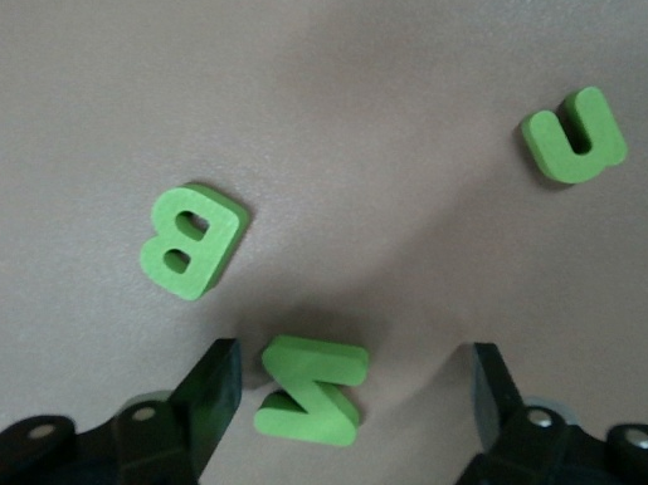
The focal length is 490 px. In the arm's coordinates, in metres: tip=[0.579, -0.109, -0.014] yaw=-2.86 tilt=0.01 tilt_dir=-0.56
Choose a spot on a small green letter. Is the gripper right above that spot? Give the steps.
Small green letter: at (185, 259)
Where the gripper would land: (355, 373)
Gap right in the image: about -0.050 m
Gap up in the image: about 0.043 m
Image right, in the arm's axes = (cos(yaw), sin(yaw)) = (cos(-2.86), sin(-2.86)) = (-0.961, -0.278)
Image up, in the arm's axes = (-sin(yaw), cos(yaw)) = (0.278, -0.961)
Move = gap right * image right + gap up * image up = -0.050 * (-0.961, -0.278) + 0.043 * (0.278, -0.961) = (0.060, -0.027) m
New position = tip + move = (0.579, -0.109) + (0.060, -0.027) = (0.639, -0.136) m
Length of the move = sqrt(0.060^2 + (-0.027)^2) = 0.066 m
Lined up (within 0.02 m)? 0.066 >= 0.02, so no
